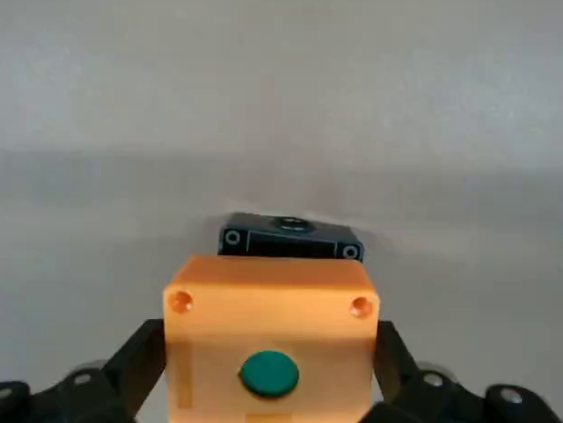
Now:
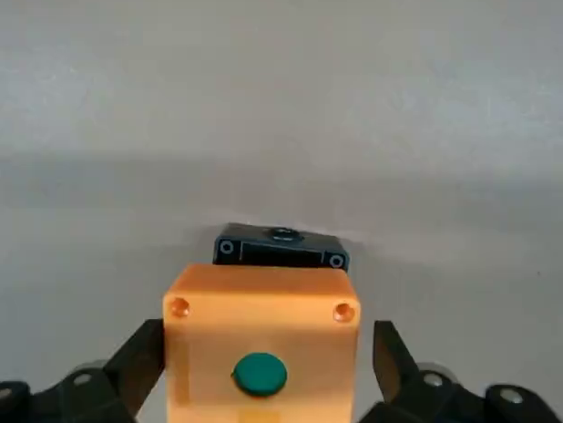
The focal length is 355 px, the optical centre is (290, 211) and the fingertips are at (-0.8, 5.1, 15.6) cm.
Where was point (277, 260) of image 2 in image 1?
[287, 250]
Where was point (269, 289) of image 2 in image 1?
[279, 282]
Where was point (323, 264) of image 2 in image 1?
[337, 255]
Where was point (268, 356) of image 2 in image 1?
[278, 355]
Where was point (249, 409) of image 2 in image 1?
[257, 412]
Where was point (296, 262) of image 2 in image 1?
[307, 252]
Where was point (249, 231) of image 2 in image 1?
[256, 220]
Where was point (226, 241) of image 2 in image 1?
[232, 231]
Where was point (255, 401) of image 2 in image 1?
[264, 403]
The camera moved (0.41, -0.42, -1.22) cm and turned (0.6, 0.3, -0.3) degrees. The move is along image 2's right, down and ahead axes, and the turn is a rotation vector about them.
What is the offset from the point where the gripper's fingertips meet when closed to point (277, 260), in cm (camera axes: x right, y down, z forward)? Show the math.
Match in image 1: (287, 250)
Lens distortion: small
Corrected for the turn = (287, 250) rotated by (-0.6, -0.3, 0.3) degrees = (285, 254)
Disparity in x = 285 - 277 = 8 px, too small to triangulate
Depth ~ 18.2 cm
Right of the camera = (x - centre x) * depth / focal length = (277 - 290) * 18.2 / 355 = -0.7 cm
Down from the camera = (y - centre y) * depth / focal length = (260 - 211) * 18.2 / 355 = 2.5 cm
Offset = (right, down, depth) - fingertips = (-0.7, 2.5, 18.2) - (-0.8, 5.1, 15.6) = (0.1, -2.6, 2.6) cm
Is that point where the fingertips would close? no
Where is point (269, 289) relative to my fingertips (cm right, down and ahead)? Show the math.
Match in image 1: (279, 282)
Lens distortion: small
Corrected for the turn = (279, 282) rotated by (-0.6, -0.3, 0.3) degrees = (277, 286)
Disparity in x = 277 - 269 = 8 px, too small to triangulate
Depth ~ 13.8 cm
Right of the camera = (x - centre x) * depth / focal length = (269 - 290) * 13.8 / 355 = -0.8 cm
Down from the camera = (y - centre y) * depth / focal length = (289 - 211) * 13.8 / 355 = 3.0 cm
Offset = (right, down, depth) - fingertips = (-0.8, 3.0, 13.8) - (-0.8, 5.1, 15.6) = (0.0, -2.1, -1.8) cm
Is that point where the fingertips would close? no
